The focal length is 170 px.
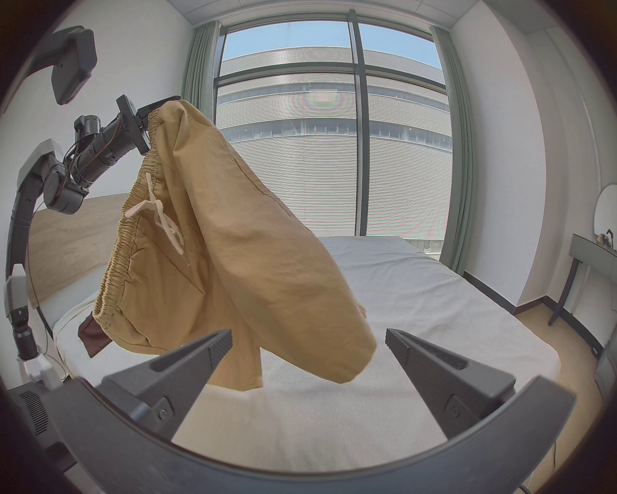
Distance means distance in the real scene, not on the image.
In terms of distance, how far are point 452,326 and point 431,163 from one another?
153.4 cm

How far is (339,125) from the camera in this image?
4.287 ft

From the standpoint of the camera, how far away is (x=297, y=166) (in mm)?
1415

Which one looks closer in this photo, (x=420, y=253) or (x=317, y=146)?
(x=420, y=253)

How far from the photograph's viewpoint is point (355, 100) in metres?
1.23

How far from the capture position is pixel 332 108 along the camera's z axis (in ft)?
4.12

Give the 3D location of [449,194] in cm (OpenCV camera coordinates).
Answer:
(140.4, -52.5, 129.2)

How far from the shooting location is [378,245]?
1.16 metres

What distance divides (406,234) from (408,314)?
121.4 centimetres

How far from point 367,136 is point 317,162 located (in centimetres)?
49.7

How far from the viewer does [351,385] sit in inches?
10.81

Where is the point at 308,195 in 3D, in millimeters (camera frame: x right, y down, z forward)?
(3, -474, 1495)

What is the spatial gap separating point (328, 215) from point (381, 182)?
573mm

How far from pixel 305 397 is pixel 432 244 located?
177.9 cm

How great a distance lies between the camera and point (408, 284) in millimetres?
647

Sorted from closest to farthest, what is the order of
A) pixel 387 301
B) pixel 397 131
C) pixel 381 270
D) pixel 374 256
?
pixel 387 301 < pixel 381 270 < pixel 374 256 < pixel 397 131

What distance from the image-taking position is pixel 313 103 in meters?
1.24

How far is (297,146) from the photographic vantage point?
1361mm

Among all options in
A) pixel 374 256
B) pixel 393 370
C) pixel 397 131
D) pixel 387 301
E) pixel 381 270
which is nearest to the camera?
pixel 393 370

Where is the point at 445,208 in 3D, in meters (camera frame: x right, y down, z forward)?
(1.370, -0.387, 1.336)

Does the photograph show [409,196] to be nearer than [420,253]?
No

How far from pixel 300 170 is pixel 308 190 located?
190 mm
